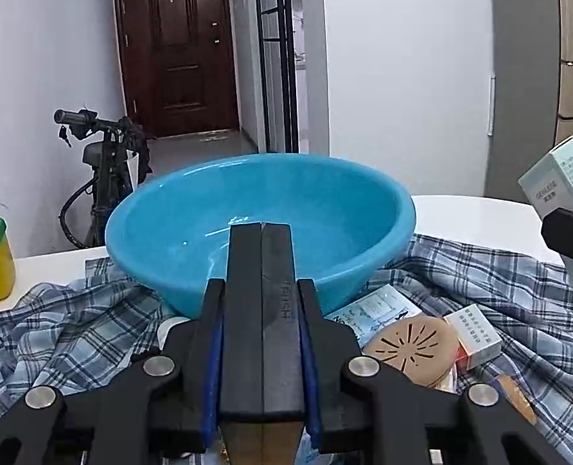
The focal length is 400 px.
**Question:** What depth does the camera see the plaid cloth at x=4, y=352 at? No need to be exact. Use a full sentence.
**Answer:** Measured from the camera, the plaid cloth at x=4, y=352 is 31 centimeters away.

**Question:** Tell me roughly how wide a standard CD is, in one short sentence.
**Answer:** A standard CD is 12 centimetres across.

**Question:** Depth of pixel x=139, y=22 from the viewer? No need to be exact. Use a full sentence.
**Answer:** The distance between the lens and pixel x=139, y=22 is 339 centimeters.

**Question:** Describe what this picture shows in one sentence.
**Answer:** A black gripper reaches over a white table where a large blue basin and several small items sit on and around a rumpled plaid cloth, with a brown door in the background.

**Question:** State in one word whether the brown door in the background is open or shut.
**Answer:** Shut

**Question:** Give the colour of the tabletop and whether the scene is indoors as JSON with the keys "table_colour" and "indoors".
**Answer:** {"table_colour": "white", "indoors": true}

**Question:** depth of the round wooden coaster at x=418, y=343 relative to the point at x=261, y=333, how much more
No need to be exact. Use a full sentence.
**Answer:** The depth of the round wooden coaster at x=418, y=343 exceeds that of the point at x=261, y=333 by 20 centimeters.

**Question:** For the log: distance between the plaid cloth at x=4, y=352 and the round wooden coaster at x=418, y=343? No need to be exact. Use a full sentence.
**Answer:** The distance separating the plaid cloth at x=4, y=352 and the round wooden coaster at x=418, y=343 is roughly 38 centimeters.

